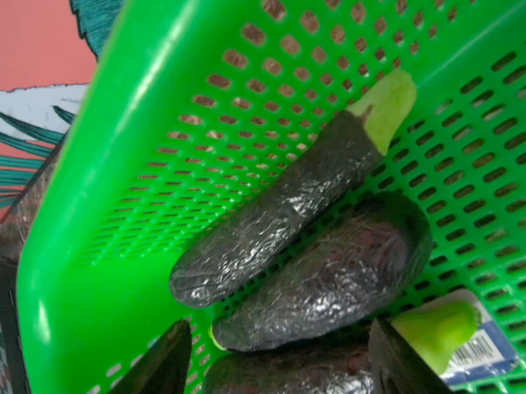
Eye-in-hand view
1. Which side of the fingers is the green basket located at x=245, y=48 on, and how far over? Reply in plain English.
Maybe 1.0 centimetres to the left.
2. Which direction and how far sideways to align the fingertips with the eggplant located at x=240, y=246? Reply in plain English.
Looks like 2.0 centimetres to the left.
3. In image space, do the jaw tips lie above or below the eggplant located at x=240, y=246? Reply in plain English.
In the picture, the jaw tips are below the eggplant located at x=240, y=246.
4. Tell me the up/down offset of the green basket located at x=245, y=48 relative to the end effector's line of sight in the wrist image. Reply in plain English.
8.9 centimetres up in the wrist view.
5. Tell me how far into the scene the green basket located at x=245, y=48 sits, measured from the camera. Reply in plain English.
6.7 centimetres or so.
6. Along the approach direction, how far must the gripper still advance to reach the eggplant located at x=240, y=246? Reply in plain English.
Around 3.9 centimetres forward.
